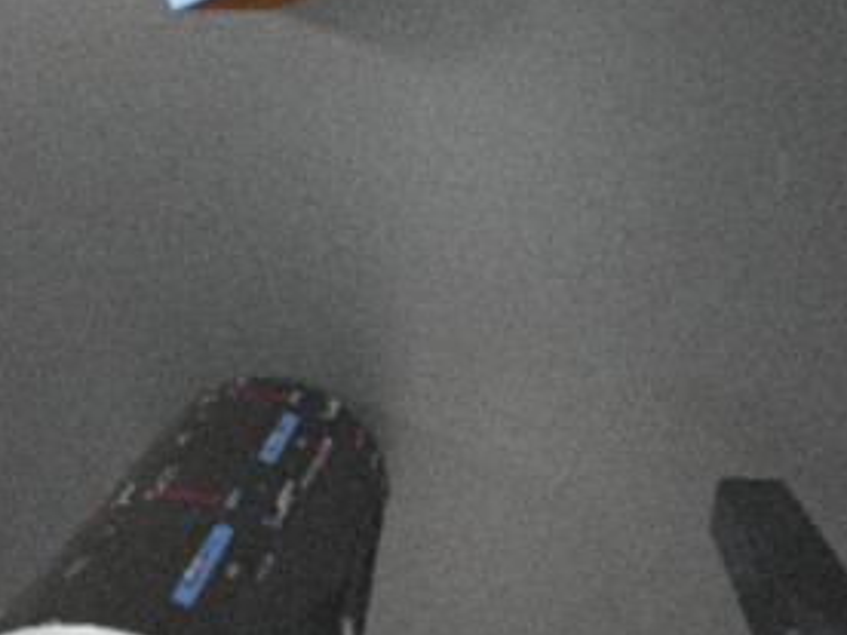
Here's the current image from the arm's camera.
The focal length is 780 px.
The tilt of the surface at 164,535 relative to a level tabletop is 90 deg.
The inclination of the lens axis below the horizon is 67 deg.
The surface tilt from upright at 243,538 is 0 deg.
